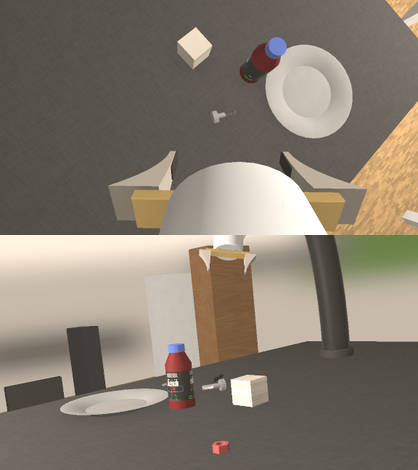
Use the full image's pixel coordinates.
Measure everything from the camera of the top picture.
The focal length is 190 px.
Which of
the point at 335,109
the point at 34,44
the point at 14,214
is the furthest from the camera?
the point at 335,109

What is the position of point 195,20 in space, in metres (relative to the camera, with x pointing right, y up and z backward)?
(-0.028, 0.205, -0.402)

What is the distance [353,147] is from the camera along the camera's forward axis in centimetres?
42.4

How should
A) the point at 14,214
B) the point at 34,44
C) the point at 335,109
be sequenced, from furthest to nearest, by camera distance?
the point at 335,109 > the point at 34,44 > the point at 14,214

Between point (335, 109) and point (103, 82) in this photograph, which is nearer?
point (103, 82)

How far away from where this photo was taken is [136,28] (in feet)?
1.246

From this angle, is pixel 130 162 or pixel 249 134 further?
pixel 249 134

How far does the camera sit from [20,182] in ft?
1.040

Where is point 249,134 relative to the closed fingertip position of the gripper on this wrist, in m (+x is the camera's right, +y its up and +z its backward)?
(0.068, -0.006, -0.255)

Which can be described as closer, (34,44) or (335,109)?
(34,44)

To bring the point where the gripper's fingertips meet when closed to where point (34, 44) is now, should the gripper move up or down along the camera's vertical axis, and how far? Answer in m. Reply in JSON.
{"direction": "up", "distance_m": 0.160}

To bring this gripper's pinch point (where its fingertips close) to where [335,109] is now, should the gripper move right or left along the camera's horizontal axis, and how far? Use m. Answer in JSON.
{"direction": "right", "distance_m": 0.263}

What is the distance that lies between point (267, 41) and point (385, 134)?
0.348 m

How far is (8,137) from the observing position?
322mm

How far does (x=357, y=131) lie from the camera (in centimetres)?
43.1

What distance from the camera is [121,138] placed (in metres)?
0.350

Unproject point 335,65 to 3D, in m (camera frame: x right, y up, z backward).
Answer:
(0.284, 0.116, -0.428)

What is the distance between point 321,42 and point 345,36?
70 millimetres

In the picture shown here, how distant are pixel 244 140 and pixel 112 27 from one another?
13.41 inches

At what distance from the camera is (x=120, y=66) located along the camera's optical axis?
366 millimetres

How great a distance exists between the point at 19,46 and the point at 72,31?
92 mm

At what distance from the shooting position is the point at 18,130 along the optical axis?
32.6 centimetres

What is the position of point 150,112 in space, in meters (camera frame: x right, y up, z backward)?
(-0.112, 0.009, -0.364)

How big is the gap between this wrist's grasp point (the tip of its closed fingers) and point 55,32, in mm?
414

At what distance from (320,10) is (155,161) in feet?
1.659

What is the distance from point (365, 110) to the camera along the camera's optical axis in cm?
44.1

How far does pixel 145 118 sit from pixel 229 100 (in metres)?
0.167
